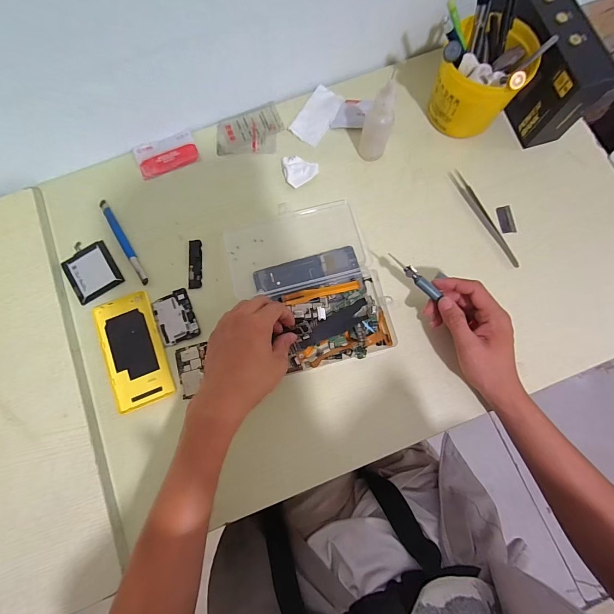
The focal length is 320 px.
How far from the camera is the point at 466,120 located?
43.1cm

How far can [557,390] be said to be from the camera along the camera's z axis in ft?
3.61

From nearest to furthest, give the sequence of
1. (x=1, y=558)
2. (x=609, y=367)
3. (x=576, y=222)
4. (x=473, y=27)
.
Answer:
(x=1, y=558) → (x=473, y=27) → (x=576, y=222) → (x=609, y=367)

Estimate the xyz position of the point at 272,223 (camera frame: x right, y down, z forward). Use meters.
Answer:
(-0.046, -0.113, 0.434)

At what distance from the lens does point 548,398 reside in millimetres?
1121

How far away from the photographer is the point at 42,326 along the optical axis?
39.2cm

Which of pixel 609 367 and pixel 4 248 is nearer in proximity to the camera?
pixel 4 248

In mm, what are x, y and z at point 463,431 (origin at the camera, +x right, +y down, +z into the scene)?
(501, 400, 1031)

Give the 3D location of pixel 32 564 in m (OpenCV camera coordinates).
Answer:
(-0.291, 0.273, 0.341)

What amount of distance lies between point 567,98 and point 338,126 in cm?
27.7

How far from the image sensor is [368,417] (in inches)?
15.06

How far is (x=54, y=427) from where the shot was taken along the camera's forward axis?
0.36 metres

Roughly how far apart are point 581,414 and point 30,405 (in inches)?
56.51

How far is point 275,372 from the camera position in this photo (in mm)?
314

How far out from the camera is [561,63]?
0.38 m

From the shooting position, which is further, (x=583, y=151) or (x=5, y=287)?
(x=583, y=151)

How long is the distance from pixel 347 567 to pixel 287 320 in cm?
28.6

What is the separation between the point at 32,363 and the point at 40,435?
0.09 m

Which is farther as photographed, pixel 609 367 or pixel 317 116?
pixel 609 367

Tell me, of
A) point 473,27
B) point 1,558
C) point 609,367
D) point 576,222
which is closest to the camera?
point 1,558

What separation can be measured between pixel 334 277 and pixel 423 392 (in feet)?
0.58

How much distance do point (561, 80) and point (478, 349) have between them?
34.1cm

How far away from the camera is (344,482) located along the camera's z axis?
1.453ft
